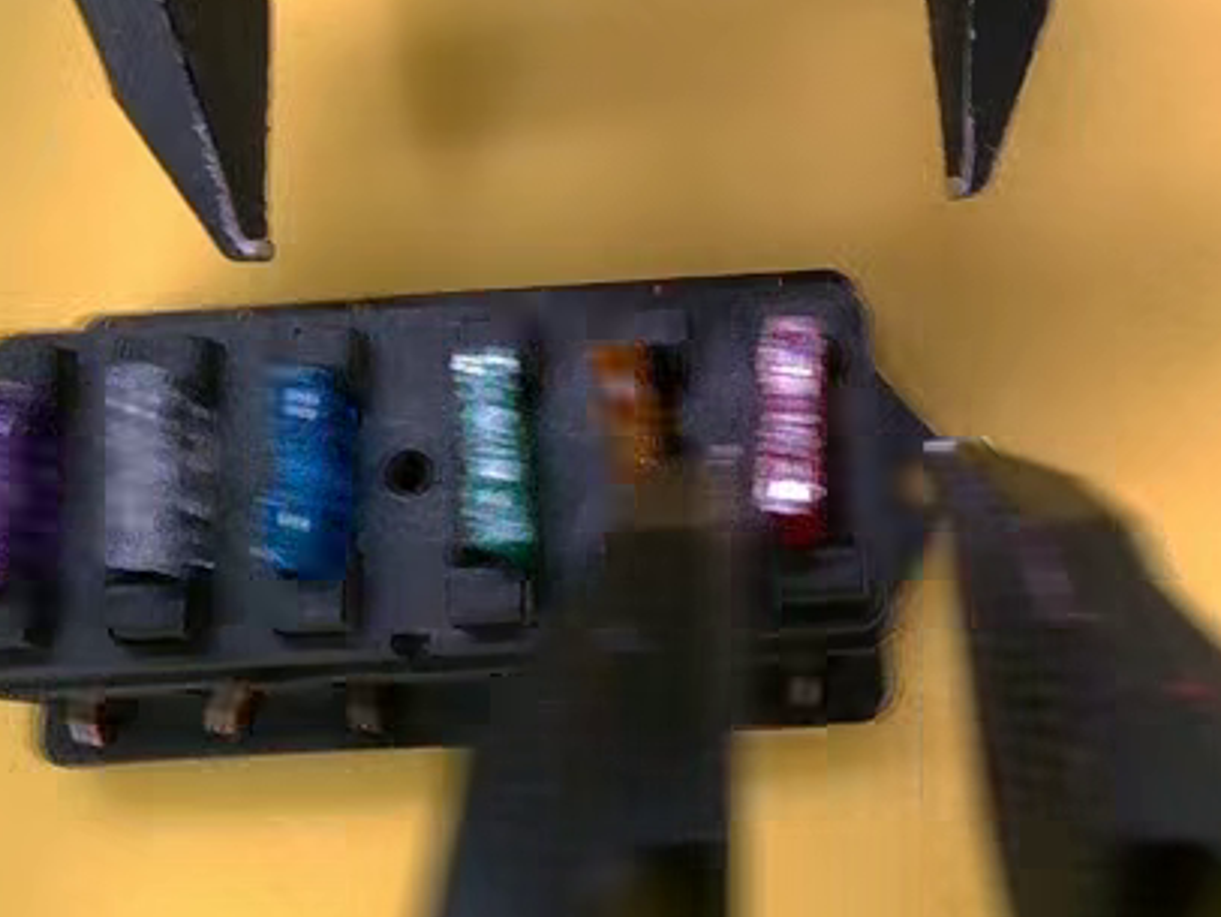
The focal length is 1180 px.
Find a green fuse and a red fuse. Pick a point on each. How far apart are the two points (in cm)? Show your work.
Green fuse: at (500, 515), depth ≈ 10.5 cm
Red fuse: at (795, 356), depth ≈ 11.1 cm
Difference across the image ≈ 3.0 cm
Depth difference = 11.1 − 10.5 = 0.6 cm
Distance = √(difference across the image² + depth difference²) = √(3.0² + 0.6²) = 3.1 cm
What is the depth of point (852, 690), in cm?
11.6
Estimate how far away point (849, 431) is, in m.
0.111
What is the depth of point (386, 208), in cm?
14.3
